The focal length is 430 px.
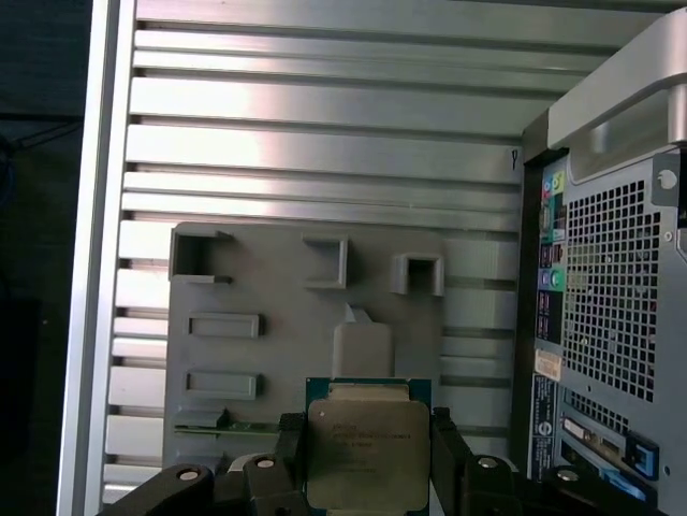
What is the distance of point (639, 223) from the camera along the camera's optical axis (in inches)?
8.65

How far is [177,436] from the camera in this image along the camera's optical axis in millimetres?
336

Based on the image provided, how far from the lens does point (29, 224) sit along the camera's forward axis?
1203 millimetres

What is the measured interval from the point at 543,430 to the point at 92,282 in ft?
1.246

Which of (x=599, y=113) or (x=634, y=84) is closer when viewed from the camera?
(x=634, y=84)

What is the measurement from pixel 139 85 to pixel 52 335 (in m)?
1.108

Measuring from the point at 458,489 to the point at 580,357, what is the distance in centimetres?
19.3

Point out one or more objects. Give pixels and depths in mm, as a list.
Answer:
- case grille (623, 302): 231 mm
- tray (280, 296): 340 mm
- cpu (367, 449): 148 mm
- worktop (323, 151): 350 mm

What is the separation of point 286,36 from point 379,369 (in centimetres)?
29.1

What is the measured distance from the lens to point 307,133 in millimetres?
351

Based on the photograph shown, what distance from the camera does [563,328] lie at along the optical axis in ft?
0.943

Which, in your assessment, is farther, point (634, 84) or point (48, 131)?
point (48, 131)

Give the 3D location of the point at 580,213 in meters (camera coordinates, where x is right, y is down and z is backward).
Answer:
(0.156, -0.032, -0.276)

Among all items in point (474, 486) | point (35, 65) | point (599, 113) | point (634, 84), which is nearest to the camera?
point (474, 486)

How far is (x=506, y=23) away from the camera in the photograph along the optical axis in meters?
0.352

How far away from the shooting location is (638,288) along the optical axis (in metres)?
0.215

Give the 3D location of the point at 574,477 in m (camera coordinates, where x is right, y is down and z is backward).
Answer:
(0.058, 0.053, -0.105)

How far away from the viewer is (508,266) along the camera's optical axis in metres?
0.347
